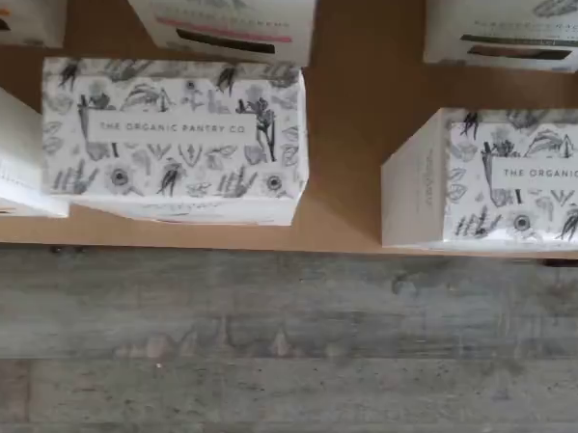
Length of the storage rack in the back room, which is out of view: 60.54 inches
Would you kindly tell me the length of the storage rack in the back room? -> 60.54 inches
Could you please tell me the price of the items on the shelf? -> Can't tell from the photo
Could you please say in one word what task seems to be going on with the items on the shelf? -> Stocking
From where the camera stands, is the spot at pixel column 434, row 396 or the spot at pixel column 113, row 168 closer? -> the spot at pixel column 113, row 168
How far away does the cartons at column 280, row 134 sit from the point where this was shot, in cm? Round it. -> about 27cm
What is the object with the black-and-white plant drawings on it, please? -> A printed white carton
